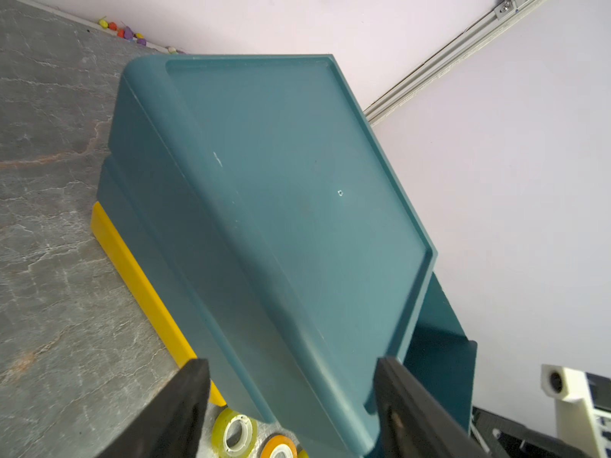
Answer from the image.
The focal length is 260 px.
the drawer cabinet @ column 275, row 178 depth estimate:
14.1 centimetres
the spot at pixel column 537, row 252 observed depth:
58.6 centimetres
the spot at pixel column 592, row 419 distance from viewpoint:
25.0 centimetres
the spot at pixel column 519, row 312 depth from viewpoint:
61.7 centimetres
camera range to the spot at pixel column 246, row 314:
13.3 centimetres
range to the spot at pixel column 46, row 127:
25.1 centimetres
